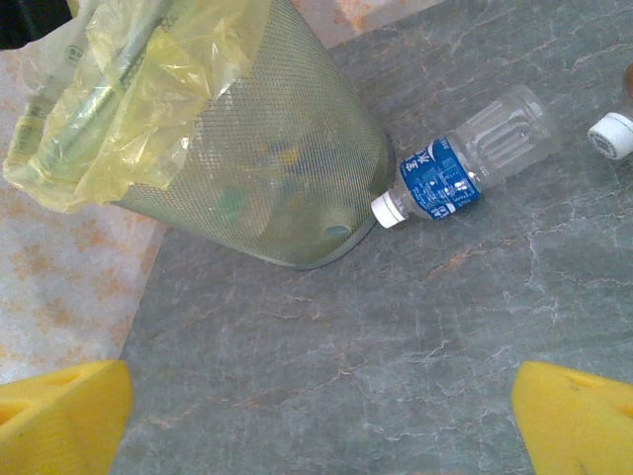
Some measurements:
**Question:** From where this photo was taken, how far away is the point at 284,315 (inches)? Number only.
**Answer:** 17.5

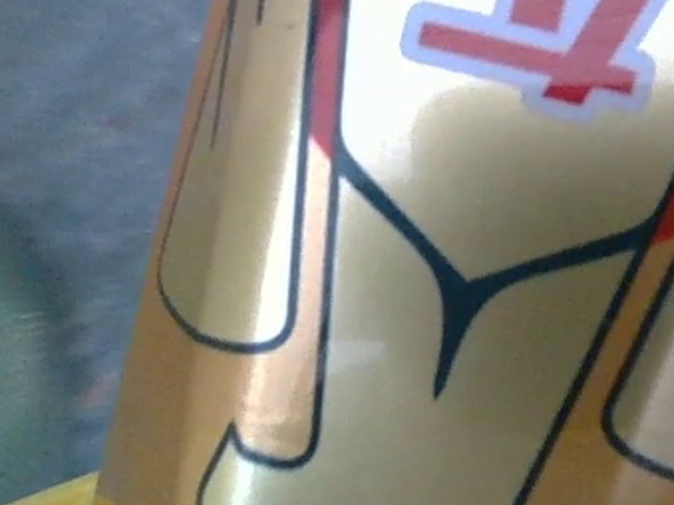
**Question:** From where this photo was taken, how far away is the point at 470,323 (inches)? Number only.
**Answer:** 2.5

